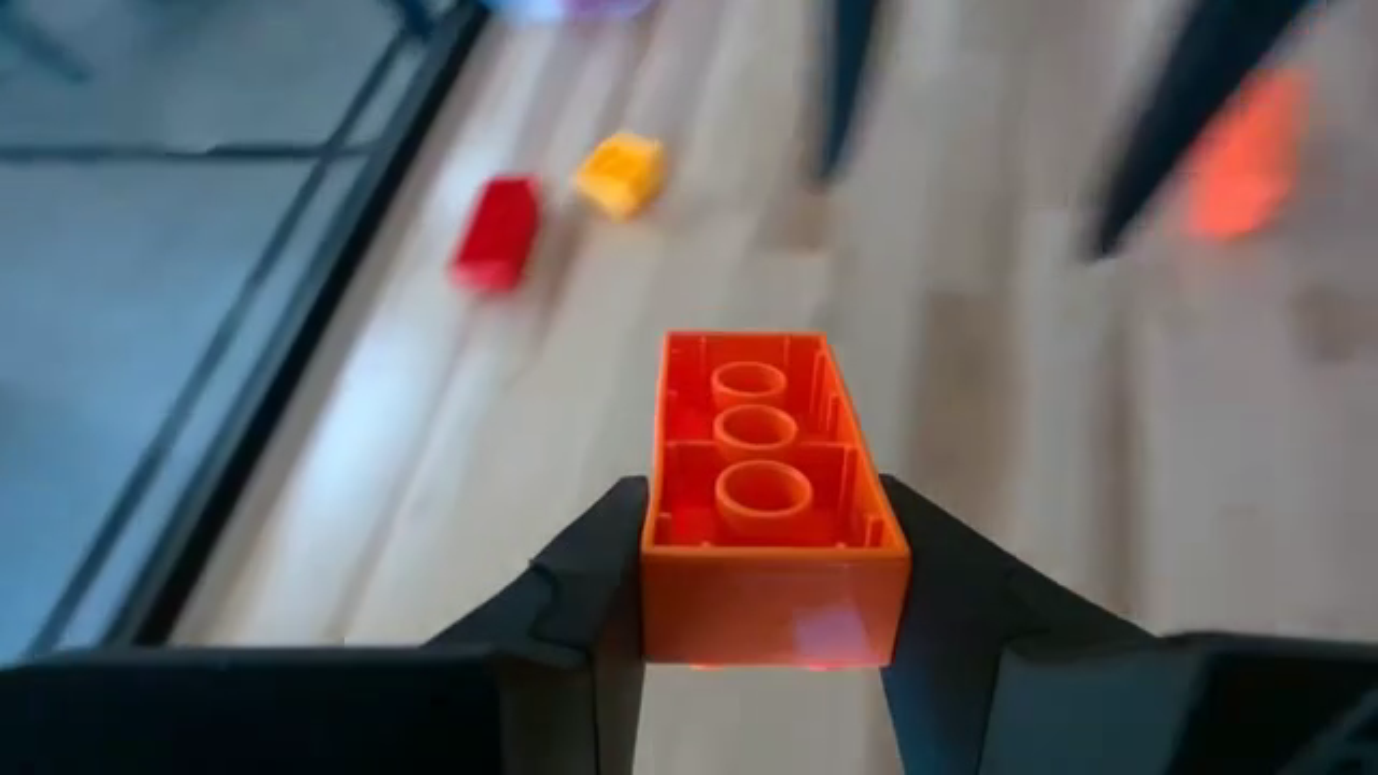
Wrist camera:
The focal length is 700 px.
the red block at (485, 268) - width	4 cm.
the small square yellow-orange studded brick - width	4 cm.
the red block at (485, 268) depth estimate	36 cm.
greater camera distance (the orange block at (771, 537), the small square yellow-orange studded brick)	The small square yellow-orange studded brick.
